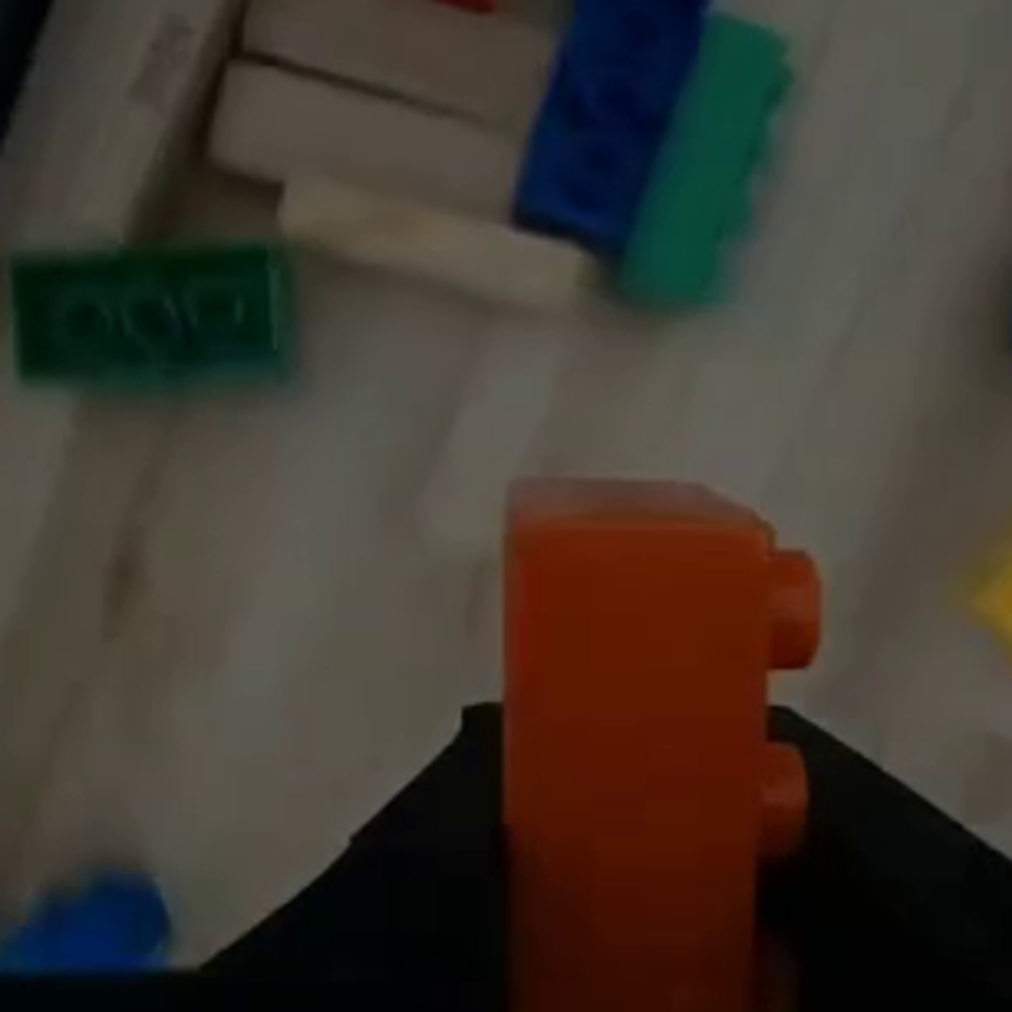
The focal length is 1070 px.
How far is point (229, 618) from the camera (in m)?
0.284
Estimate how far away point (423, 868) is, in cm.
7.1
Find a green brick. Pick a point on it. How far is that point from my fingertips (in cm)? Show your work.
Where the fingertips would meet: pixel (646, 770), depth ≈ 11.0 cm
Green brick: pixel (156, 318), depth ≈ 25.4 cm
Forward = object depth − fingertip depth = 25.4 − 11.0 = 14.4 cm
Right of the fingertips ≈ -10.3 cm
Down from the fingertips ≈ -8.2 cm
Straight-line distance = √(forward² + right² + down²) = √(14.4² + (-10.3)² + (-8.2)²) = 19.5 cm
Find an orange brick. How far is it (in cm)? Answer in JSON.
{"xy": [627, 740], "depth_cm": 8.1}
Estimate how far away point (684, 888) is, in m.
0.083
